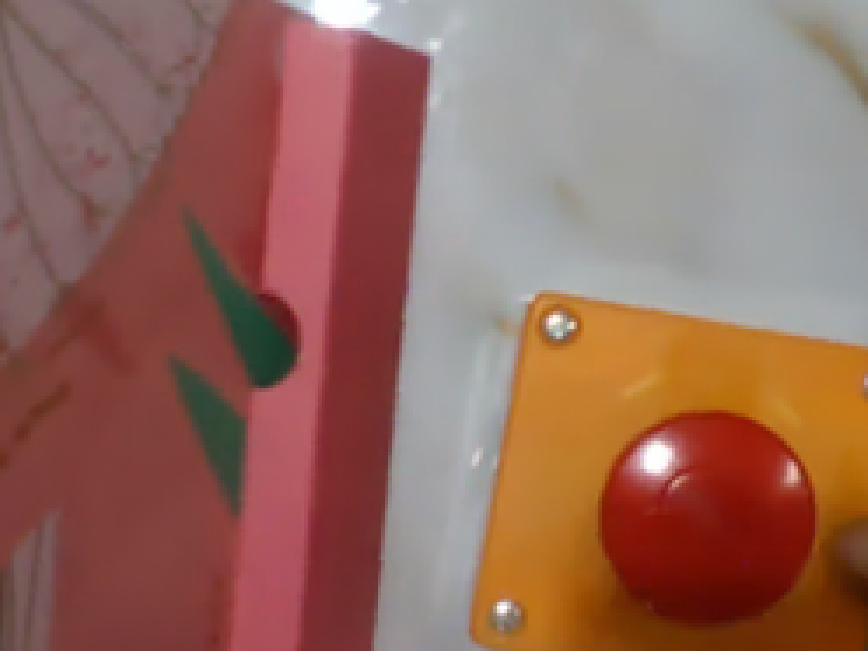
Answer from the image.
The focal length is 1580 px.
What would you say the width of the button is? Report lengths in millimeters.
Roughly 48 mm.
